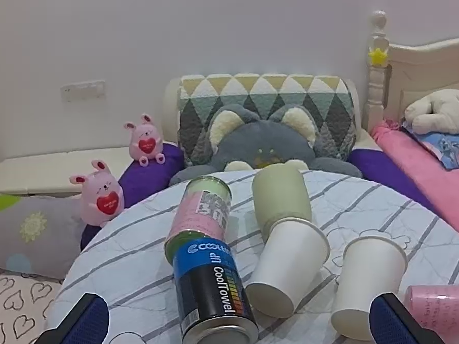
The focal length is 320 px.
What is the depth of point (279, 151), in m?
1.003
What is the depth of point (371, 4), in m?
1.025
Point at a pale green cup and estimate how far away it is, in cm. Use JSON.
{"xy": [279, 190], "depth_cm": 40.0}
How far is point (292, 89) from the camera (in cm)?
112.1
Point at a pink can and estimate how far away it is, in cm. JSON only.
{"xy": [444, 310], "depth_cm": 22.4}
